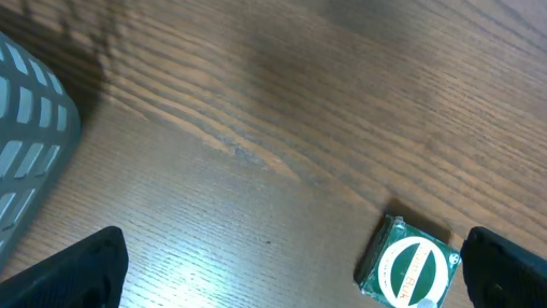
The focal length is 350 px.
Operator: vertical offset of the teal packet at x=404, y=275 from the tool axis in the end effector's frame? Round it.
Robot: 0.15 m down
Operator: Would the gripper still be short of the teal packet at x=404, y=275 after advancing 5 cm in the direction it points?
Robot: yes
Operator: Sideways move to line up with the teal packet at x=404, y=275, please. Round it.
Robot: 0.09 m right
